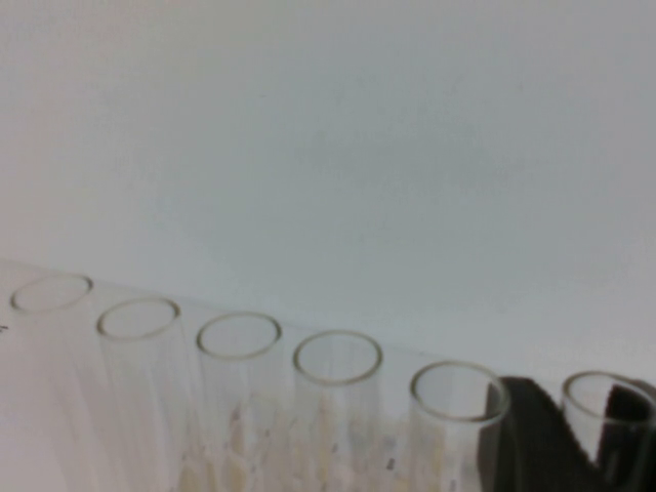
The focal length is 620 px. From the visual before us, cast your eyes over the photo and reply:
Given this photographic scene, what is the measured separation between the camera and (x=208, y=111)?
385mm

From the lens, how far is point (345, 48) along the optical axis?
0.339 meters

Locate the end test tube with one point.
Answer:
(607,394)

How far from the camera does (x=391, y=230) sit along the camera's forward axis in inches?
14.91

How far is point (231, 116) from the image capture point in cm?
38.2

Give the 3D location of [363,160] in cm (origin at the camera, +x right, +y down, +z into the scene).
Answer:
(2.6, -5.5, 36.4)

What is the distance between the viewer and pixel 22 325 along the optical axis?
0.414m

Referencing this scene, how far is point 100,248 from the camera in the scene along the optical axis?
46.8cm

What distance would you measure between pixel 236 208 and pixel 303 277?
64 millimetres

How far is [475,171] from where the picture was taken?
0.344m

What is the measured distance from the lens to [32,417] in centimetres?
33.6

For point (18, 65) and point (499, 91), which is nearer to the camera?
point (499, 91)

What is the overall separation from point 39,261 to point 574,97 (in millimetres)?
405

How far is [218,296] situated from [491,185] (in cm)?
20.9

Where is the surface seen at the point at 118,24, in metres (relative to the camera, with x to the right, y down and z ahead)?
(-0.122, -0.139, 0.379)

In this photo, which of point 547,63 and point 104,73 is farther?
point 104,73

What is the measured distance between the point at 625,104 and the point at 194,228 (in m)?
0.273
